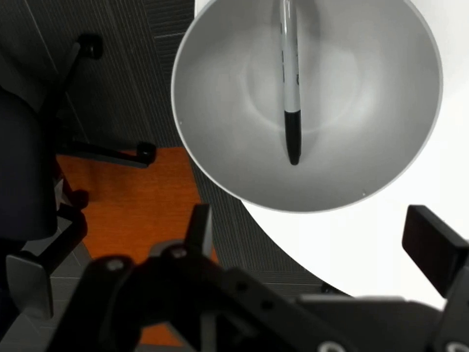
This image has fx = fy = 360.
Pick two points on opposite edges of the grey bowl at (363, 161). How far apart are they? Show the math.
Real span ≈ 17.8 cm
Edge pixels: (172, 106), (440, 106)
Apparent span = 440 - 172 = 268 px
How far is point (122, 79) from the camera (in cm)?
107.7
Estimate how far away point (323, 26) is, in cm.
27.0
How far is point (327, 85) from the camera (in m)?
0.299
